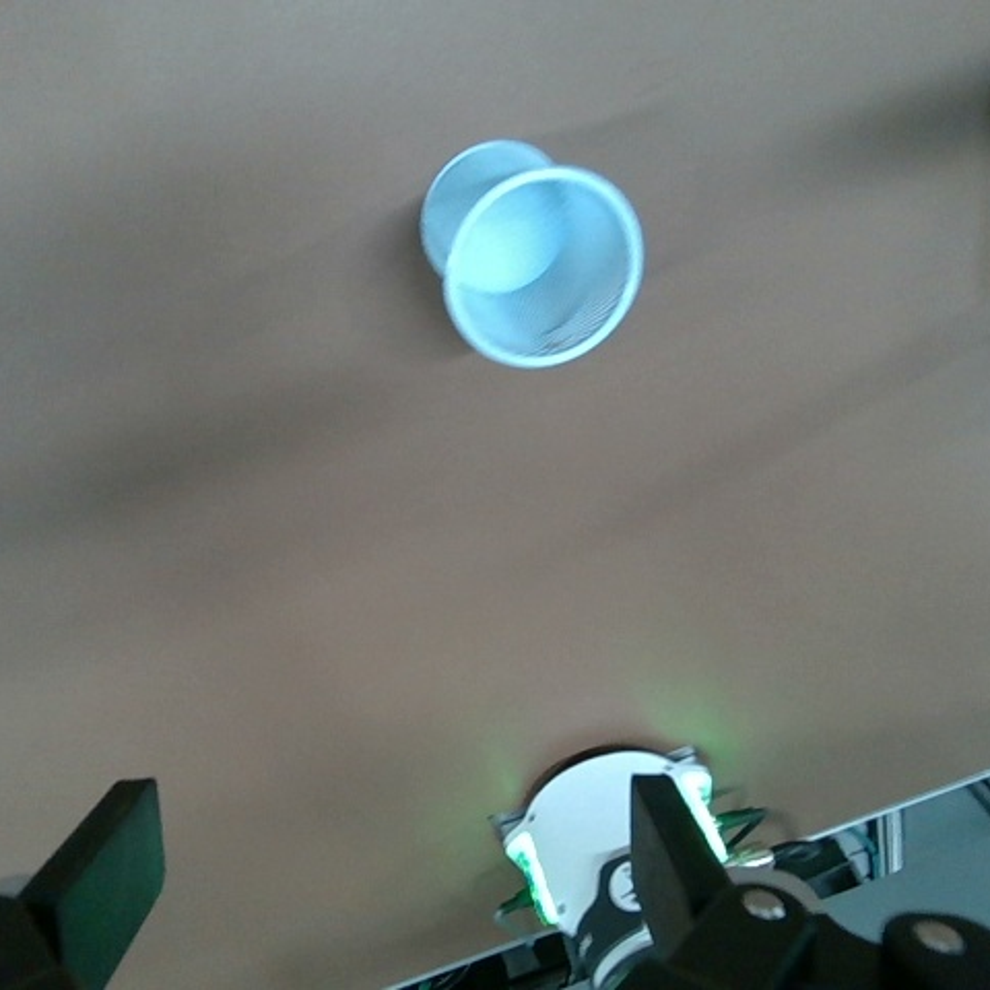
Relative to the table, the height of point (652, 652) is 0 mm.
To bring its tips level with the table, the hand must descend 330 mm.
